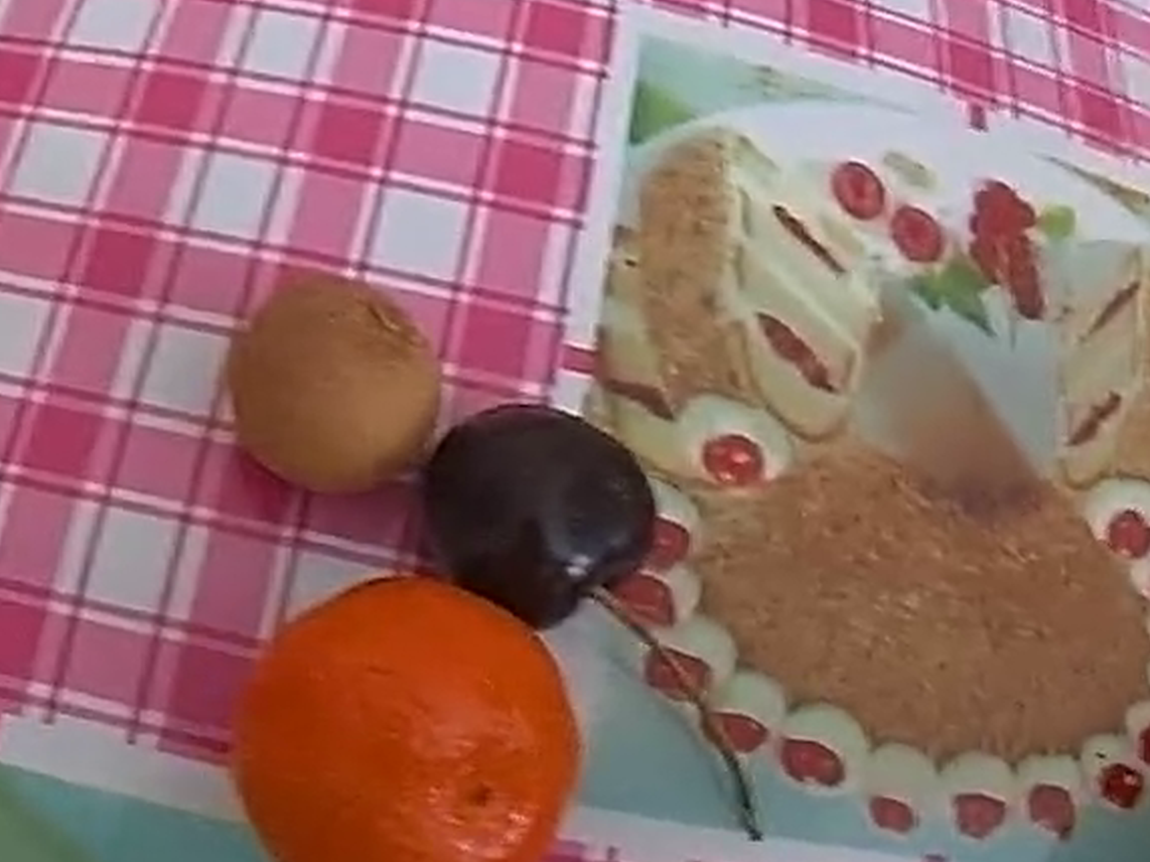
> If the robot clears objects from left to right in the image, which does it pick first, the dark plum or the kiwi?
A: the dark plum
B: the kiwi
B: the kiwi
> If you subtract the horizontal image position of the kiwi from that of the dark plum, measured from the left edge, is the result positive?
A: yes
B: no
A: yes
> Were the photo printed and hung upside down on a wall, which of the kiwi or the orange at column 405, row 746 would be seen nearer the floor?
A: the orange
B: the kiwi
B: the kiwi
